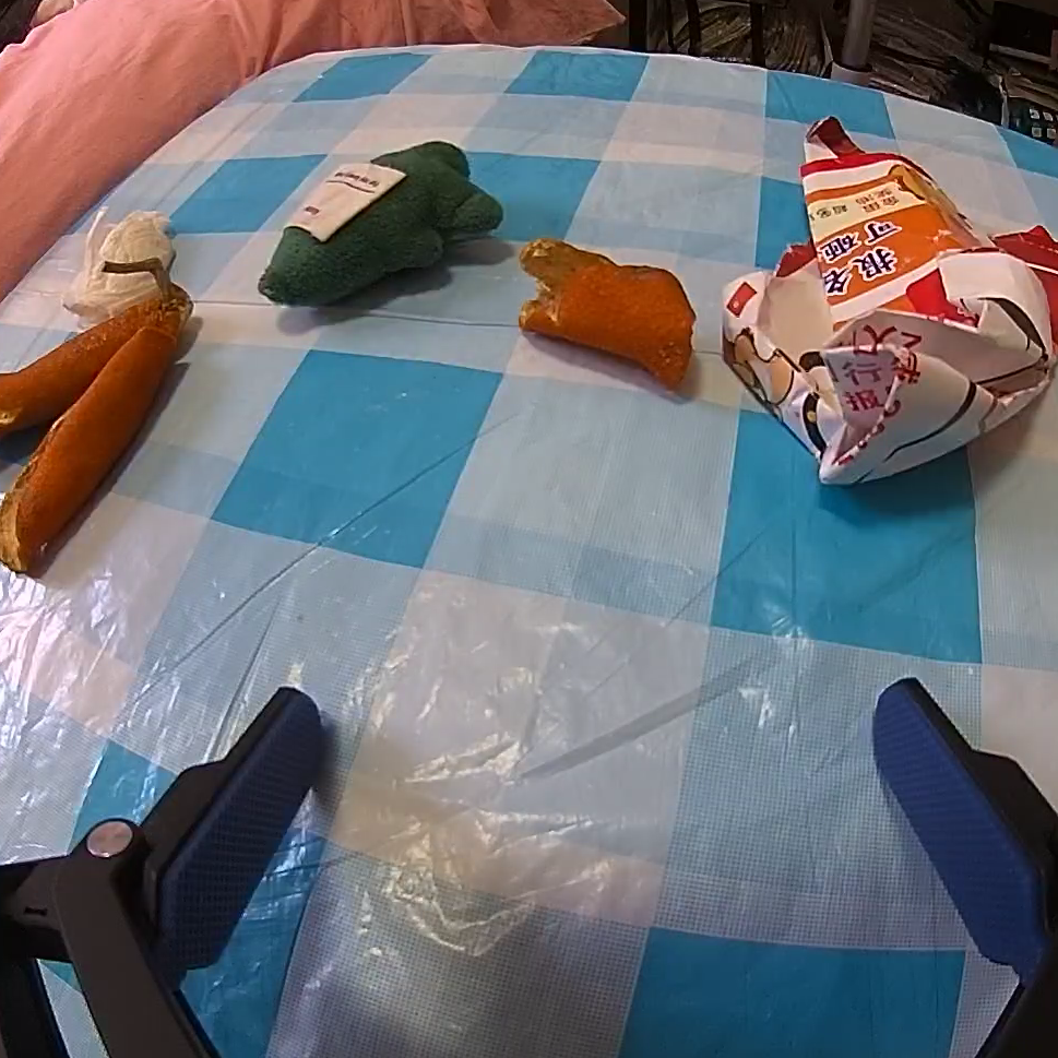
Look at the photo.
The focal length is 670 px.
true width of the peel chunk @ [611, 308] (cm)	2.2
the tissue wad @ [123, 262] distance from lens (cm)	17.7
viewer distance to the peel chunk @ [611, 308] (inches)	5.8
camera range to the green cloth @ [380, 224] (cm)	16.2
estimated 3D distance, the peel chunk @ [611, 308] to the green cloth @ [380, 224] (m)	0.071
